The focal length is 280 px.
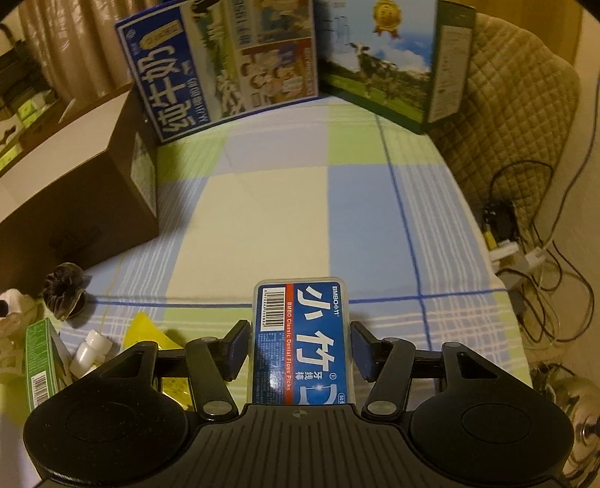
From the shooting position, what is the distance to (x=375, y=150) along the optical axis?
33.0cm

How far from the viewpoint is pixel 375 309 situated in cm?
21.4

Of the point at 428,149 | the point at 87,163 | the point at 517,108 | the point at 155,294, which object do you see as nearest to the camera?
the point at 87,163

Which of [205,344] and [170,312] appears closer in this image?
[205,344]

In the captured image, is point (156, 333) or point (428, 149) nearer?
point (156, 333)

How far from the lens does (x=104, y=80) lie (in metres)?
1.09

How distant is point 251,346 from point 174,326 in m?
0.13

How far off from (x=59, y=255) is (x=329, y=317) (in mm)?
298

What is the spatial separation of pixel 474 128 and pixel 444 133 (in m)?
0.07

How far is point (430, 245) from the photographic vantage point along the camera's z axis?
9.54 inches

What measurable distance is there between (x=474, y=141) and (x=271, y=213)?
47.1cm

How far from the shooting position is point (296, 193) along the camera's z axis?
29.4 cm

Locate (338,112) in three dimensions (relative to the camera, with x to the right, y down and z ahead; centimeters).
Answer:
(6.1, -23.1, 39.5)

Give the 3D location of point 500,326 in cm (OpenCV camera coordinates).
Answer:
(17.1, 5.7, 18.9)

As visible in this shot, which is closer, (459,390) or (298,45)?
(459,390)

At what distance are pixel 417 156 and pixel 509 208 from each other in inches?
19.08

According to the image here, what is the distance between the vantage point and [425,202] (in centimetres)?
27.3

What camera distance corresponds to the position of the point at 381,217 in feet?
0.87

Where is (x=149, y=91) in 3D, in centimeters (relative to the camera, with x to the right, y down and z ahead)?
(-21.9, -24.5, 31.3)

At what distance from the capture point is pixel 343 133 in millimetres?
355

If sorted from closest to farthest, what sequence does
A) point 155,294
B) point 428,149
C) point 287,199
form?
point 155,294 → point 287,199 → point 428,149

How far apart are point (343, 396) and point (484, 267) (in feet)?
0.66

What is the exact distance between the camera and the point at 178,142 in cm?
39.0
